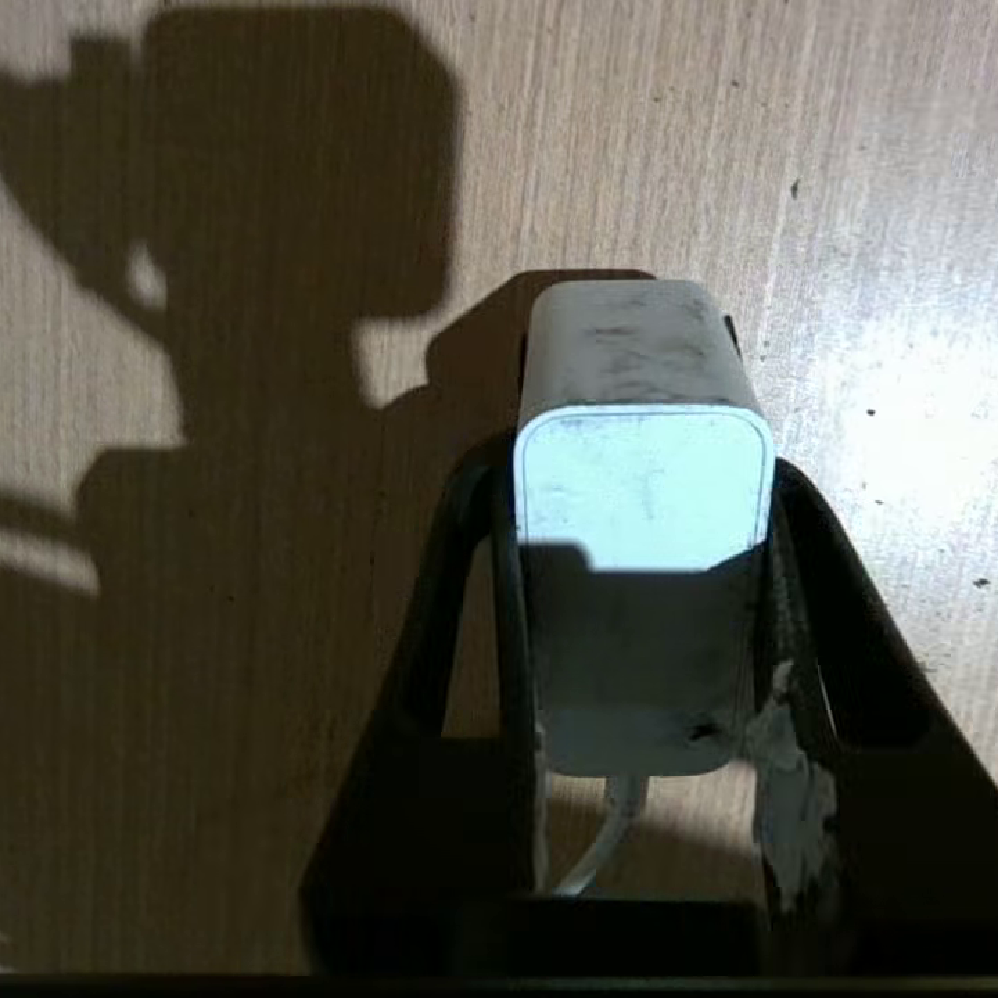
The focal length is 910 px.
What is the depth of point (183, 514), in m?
0.16
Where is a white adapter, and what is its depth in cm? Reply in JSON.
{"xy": [646, 438], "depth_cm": 10.3}
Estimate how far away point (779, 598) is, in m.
0.10
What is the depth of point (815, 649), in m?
0.10
